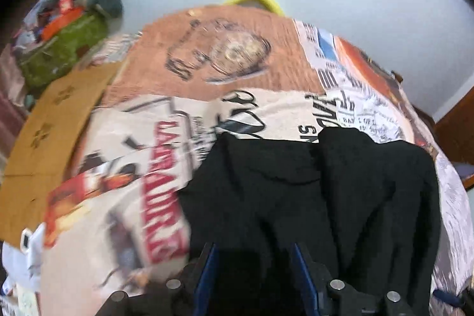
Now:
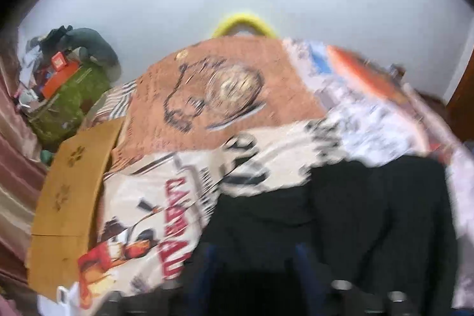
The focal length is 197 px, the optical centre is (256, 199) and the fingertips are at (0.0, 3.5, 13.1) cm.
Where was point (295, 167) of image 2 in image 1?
[293, 125]
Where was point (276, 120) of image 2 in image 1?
[276, 86]
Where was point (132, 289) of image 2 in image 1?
[106, 221]
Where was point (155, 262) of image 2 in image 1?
[136, 194]
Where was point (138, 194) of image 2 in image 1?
[125, 130]
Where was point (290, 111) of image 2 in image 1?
[291, 81]
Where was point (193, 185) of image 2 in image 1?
[185, 129]
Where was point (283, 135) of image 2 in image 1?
[283, 98]
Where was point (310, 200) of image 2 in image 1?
[313, 162]
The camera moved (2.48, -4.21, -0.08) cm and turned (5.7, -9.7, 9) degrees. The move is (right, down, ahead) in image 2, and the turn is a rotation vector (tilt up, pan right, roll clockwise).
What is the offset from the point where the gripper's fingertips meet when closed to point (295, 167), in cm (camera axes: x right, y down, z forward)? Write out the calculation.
Same point in image 1: (293, 125)
Lens distortion: too large to triangulate
Estimated depth ~ 23.8 cm
Right of the camera ~ 4.9 cm
Down from the camera ~ -3.9 cm
Offset = (right, down, depth) - fingertips = (4.9, -3.9, 23.8) - (0.0, 3.5, 13.1) = (4.9, -7.4, 10.7) cm
Between the fingers? no
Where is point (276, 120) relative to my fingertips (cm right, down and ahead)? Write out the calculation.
Same point in image 1: (276, 86)
Lens distortion: large, but it mostly cancels out here
With the camera's turn undone = (276, 86) rotated by (-5.7, 9.7, -9) degrees = (292, 104)
Parallax in x = 292 - 276 = 16 px
Pixels from centre = 292 - 256 = 36 px
Depth = (focal length * move right - pixels from centre * move ahead) / parallax = (197 * 2.48 - 36 * (-0.08)) / 16 = (488.56 - (-2.88)) / 16 = 491.44 / 16 = 30.7 cm
Right of the camera ~ 3.5 cm
Down from the camera ~ -13.2 cm
Offset = (right, down, depth) - fingertips = (3.5, -13.2, 30.7) - (0.0, 3.5, 13.1) = (3.5, -16.7, 17.6) cm
Between the fingers? no
